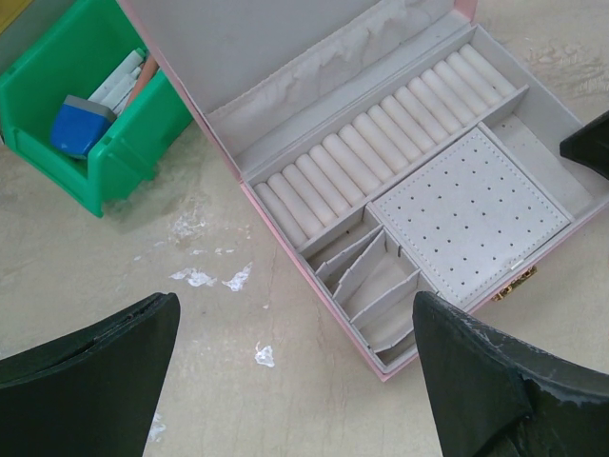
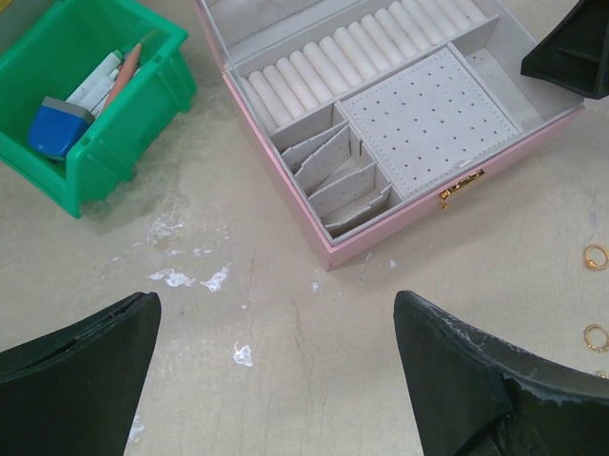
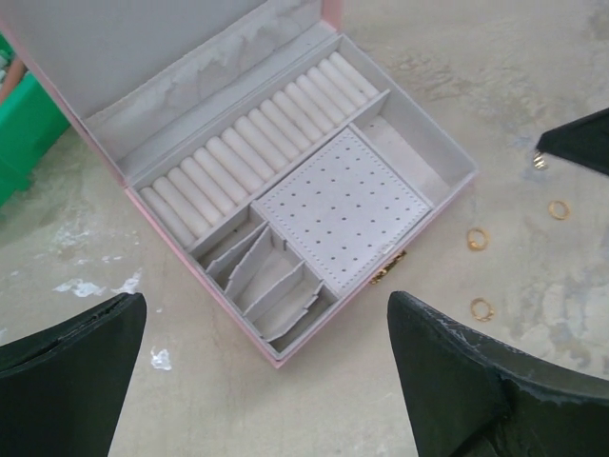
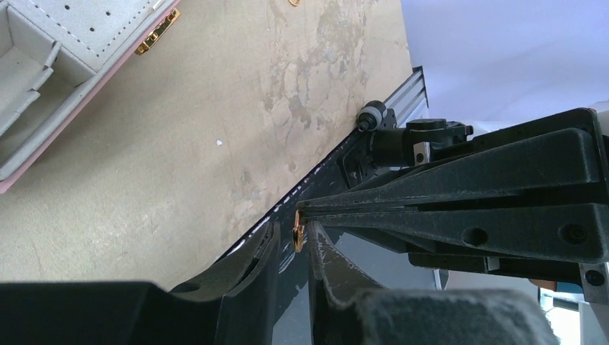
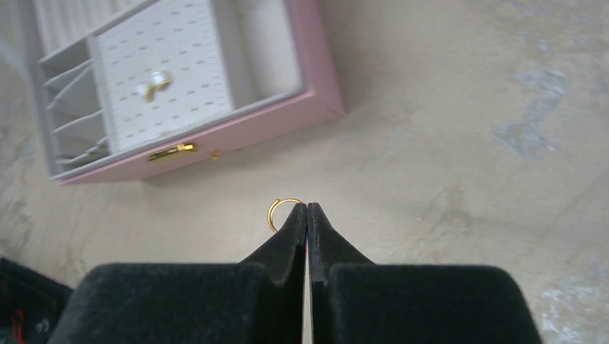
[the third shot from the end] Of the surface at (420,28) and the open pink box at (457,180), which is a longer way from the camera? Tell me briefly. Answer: The surface at (420,28).
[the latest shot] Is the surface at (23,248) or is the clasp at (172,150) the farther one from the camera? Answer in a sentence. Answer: I think the surface at (23,248).
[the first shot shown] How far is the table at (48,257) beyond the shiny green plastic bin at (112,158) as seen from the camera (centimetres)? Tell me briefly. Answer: 5.4cm more distance.
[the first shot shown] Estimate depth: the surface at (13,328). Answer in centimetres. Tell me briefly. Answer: Approximately 36.6cm.
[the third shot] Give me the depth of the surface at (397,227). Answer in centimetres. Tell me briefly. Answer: Close to 32.3cm.
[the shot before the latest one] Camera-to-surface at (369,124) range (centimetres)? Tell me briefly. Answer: About 47.8cm from the camera.
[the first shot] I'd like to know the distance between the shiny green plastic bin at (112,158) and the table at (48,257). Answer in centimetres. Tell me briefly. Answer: Straight line: 12.9cm.
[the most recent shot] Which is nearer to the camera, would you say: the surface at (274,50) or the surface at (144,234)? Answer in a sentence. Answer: The surface at (274,50) is in front.
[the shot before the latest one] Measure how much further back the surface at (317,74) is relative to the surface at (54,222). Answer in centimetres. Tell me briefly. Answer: About 21.4cm.
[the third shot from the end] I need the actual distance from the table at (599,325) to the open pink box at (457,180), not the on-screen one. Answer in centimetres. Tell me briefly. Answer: Around 21.4cm.
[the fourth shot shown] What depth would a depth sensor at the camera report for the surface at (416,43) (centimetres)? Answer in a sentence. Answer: Its depth is about 66.4cm.
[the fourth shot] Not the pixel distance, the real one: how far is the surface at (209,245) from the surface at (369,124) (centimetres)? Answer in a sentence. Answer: It comes to 30.1cm.
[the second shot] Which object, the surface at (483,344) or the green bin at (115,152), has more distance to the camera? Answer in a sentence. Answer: My answer is the green bin at (115,152).
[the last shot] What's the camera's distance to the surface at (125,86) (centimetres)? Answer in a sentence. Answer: Its depth is about 22.5cm.
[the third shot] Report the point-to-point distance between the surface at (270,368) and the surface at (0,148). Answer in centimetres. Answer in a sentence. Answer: My estimate is 27.9cm.
